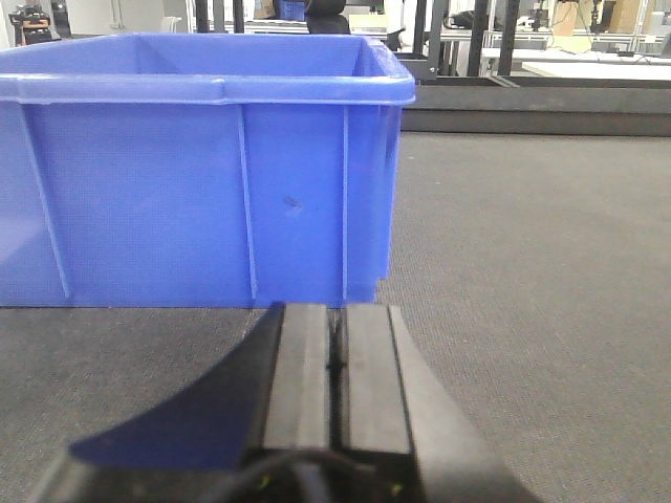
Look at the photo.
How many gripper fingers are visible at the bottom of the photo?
Two gripper fingers are visible.
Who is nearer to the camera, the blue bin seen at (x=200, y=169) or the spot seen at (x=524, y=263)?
The blue bin
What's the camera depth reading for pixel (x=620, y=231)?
21.8 in
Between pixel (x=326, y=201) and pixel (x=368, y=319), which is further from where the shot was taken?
Pixel (x=326, y=201)
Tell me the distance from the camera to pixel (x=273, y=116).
13.0 in
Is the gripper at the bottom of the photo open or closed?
The gripper appears to be closed.
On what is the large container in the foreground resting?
A flat grey-brown surface
